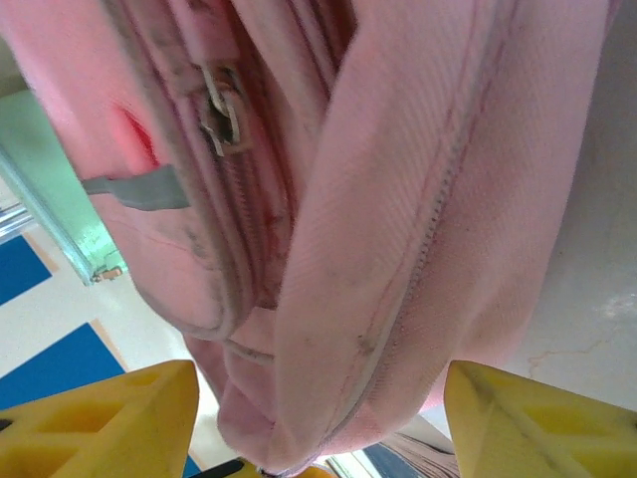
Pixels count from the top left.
[request] Estimate the distance between the camera and point (63, 423). Reply in plain English.
[reply] From the viewpoint of this photo, point (63, 423) is 0.06 meters away.
[request] Guess how far point (623, 291) is from the lens. Reply in plain English.
[reply] The camera is separated from point (623, 291) by 0.10 meters.
[request] What is the depth value of point (444, 320)? Reply in plain English.
[reply] The camera is separated from point (444, 320) by 0.08 meters.
[request] Depth-wise, point (96, 265) or point (531, 422): which comes first? Reply in plain English.
[reply] When point (96, 265) and point (531, 422) are compared by distance to the camera, the closer is point (531, 422).
